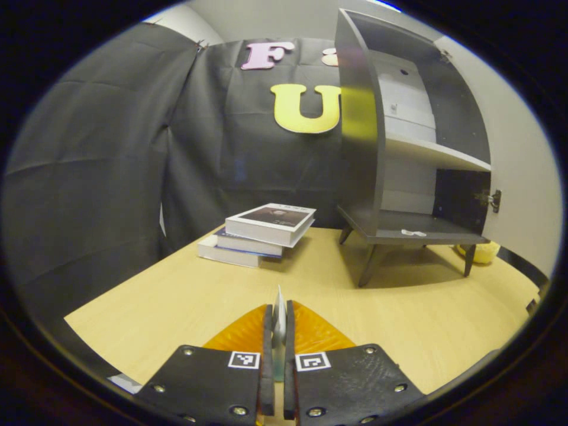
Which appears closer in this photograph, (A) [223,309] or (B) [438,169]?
(A) [223,309]

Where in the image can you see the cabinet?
(411, 154)

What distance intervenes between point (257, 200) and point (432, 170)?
69.1 cm

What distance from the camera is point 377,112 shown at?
10.42 inches

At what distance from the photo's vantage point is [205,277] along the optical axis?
0.361 meters

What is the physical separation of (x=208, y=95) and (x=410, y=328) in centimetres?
113.1

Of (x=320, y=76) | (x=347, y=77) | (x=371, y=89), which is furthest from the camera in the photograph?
(x=320, y=76)

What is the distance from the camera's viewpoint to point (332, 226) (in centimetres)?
77.8

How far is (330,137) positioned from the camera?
70.0 centimetres

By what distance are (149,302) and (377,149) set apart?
0.509 meters

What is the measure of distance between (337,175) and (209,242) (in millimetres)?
557

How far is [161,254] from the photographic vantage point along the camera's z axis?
2.528ft

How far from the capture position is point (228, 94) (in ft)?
2.262

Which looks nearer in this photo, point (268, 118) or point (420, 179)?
point (420, 179)

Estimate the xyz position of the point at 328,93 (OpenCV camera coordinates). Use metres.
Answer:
(0.200, -0.603, 0.665)

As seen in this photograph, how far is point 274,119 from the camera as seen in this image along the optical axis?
0.702 meters

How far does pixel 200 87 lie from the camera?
2.200ft

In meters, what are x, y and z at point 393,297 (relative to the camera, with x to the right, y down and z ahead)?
(0.225, 0.195, 0.306)
